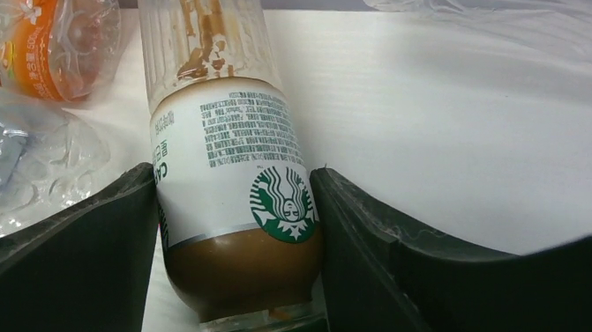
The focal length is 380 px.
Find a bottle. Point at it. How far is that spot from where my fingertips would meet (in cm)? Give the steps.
Where the fingertips would meet: pixel (236, 174), depth ≈ 14.9 cm
Bottle: pixel (237, 211), depth ≈ 10.3 cm
Ahead = object depth − fingertip depth = 10.3 − 14.9 = -4.6 cm
Right of the fingertips ≈ 0.1 cm
Down from the fingertips ≈ 0.4 cm
Distance = √(ahead² + right² + down²) = √((-4.6)² + 0.1² + 0.4²) = 4.6 cm
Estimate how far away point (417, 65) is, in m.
0.157
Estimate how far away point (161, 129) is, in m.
0.125
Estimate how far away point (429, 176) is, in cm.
14.0
